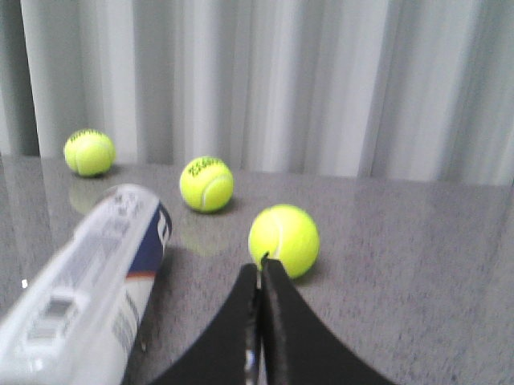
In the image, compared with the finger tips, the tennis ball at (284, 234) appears higher.
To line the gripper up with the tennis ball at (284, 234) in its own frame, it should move 2.2 cm right and 9.5 cm down.
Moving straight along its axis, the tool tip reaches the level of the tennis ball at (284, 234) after 21.4 cm.
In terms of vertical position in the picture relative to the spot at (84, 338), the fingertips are further up.
